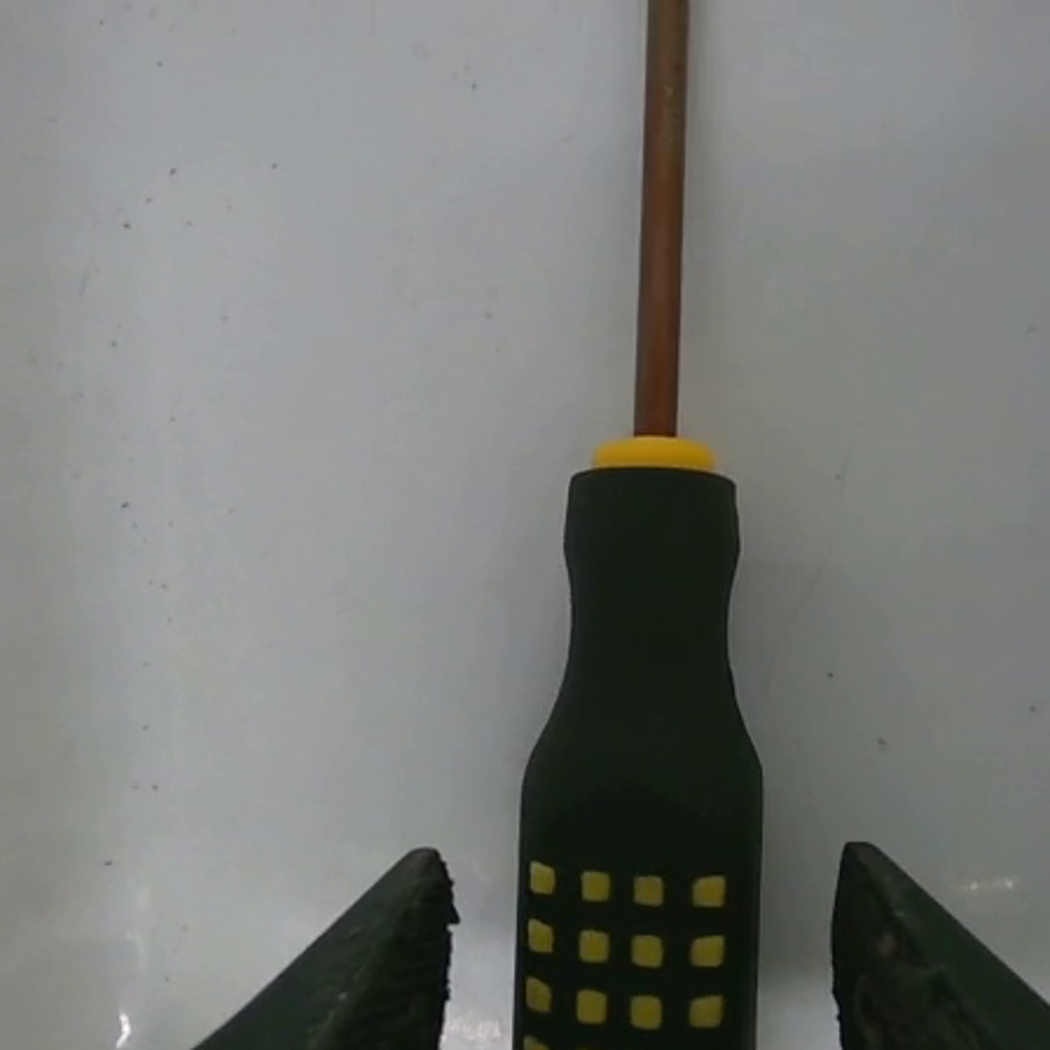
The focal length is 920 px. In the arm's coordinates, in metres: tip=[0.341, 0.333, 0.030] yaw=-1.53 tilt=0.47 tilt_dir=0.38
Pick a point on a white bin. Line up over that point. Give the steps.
White bin: at (195, 468)
Where the gripper would land: (643, 896)
Error right in the picture ≈ -0.062 m
Error up in the picture ≈ 0.048 m
Picture right, in the arm's axes = (cos(yaw), sin(yaw)) = (cos(-1.53), sin(-1.53)) = (0.041, -0.999)
Picture up, in the arm's axes = (-sin(yaw), cos(yaw)) = (0.999, 0.041)
Move = error right * picture right + error up * picture up = -0.062 * (0.041, -0.999) + 0.048 * (0.999, 0.041) = (0.045, 0.064) m
Target = tip + move = (0.341, 0.333) + (0.045, 0.064) = (0.386, 0.397) m
Length of the move = sqrt(0.045^2 + 0.064^2) = 0.078 m
Lined up before moving (within 0.02 m)? 0.078 >= 0.02, so no
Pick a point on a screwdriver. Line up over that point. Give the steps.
Screwdriver: at (644, 726)
Where the gripper would land: (643, 896)
Error right in the picture ≈ 0.002 m
Error up in the picture ≈ 0.020 m
Picture right, in the arm's axes = (cos(yaw), sin(yaw)) = (cos(-1.53), sin(-1.53)) = (0.041, -0.999)
Picture up, in the arm's axes = (-sin(yaw), cos(yaw)) = (0.999, 0.041)
Move = error right * picture right + error up * picture up = 0.002 * (0.041, -0.999) + 0.020 * (0.999, 0.041) = (0.020, -0.001) m
Target = tip + move = (0.341, 0.333) + (0.020, -0.001) = (0.361, 0.332) m
Length of the move = sqrt(0.020^2 + (-0.001)^2) = 0.02002 m
Lined up before moving (within 0.02 m)? 0.02002 >= 0.02, so no
